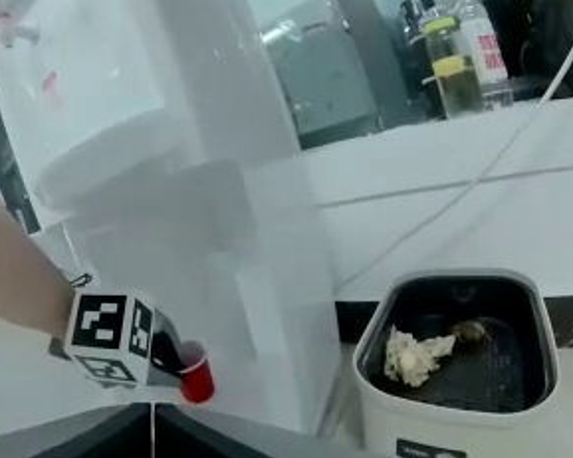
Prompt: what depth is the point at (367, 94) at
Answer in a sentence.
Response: Measured from the camera, the point at (367, 94) is 80.6 cm away.

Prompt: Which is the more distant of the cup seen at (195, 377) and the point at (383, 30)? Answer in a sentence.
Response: Measured from the camera, the farther of the cup seen at (195, 377) and the point at (383, 30) is the point at (383, 30).

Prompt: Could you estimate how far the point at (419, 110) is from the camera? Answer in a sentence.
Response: The point at (419, 110) lies at roughly 67.4 cm from the camera.

